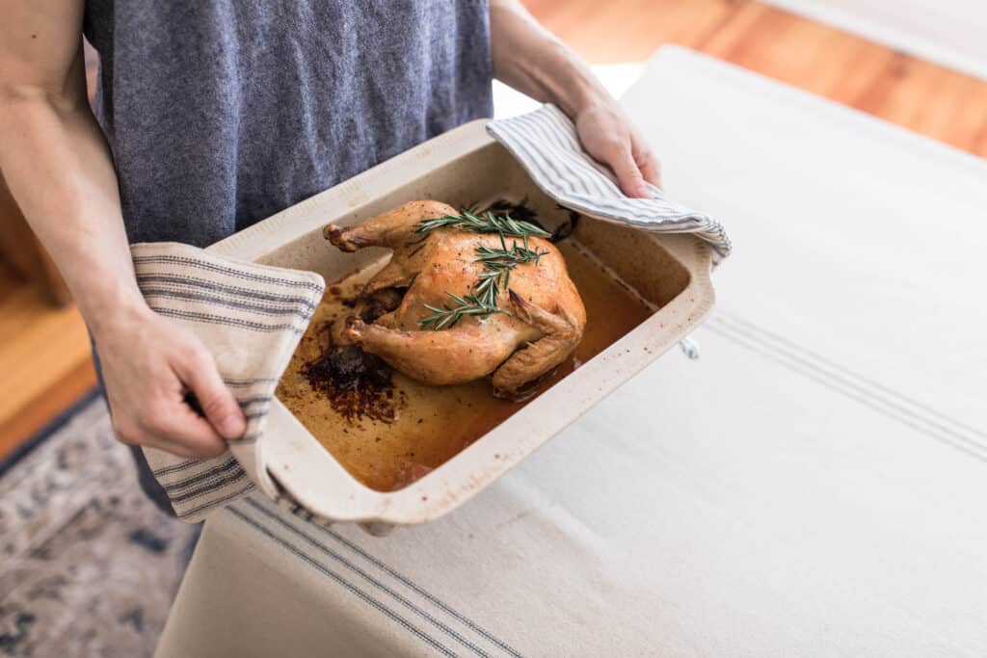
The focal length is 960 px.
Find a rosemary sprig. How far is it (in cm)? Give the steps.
Location: (485, 223)
Edges: (418, 222), (550, 234)
Apparent size = √((550 - 418)² + (234 - 222)²) = 133 px
Actual size ≈ 10.2 cm
Distance = focal length × actual size / apparent size = 960 × 10.2 / 133 = 73.6 cm
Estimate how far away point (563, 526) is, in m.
0.730
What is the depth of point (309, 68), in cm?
72.1
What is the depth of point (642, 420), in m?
0.801
